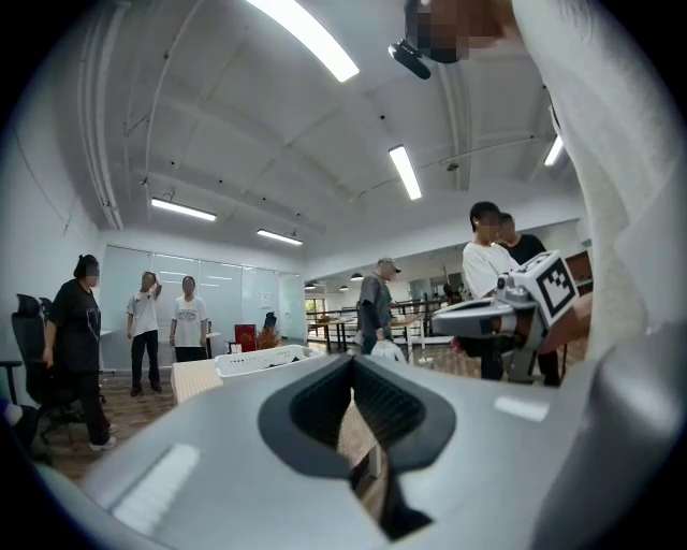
z offset the surface at (x=327, y=299) from the surface at (x=325, y=153):
3.93 metres
distance camera to the surface at (x=209, y=312):
3.01 metres
the surface at (x=327, y=299) / the surface at (x=325, y=153) distance:
5.10 metres
depth reading for the surface at (x=221, y=246):
3.54 metres
depth of the surface at (x=245, y=272):
3.95 metres
the surface at (x=265, y=145) z distance from camera:
2.03 metres
distance camera to the surface at (x=210, y=181):
2.46 metres
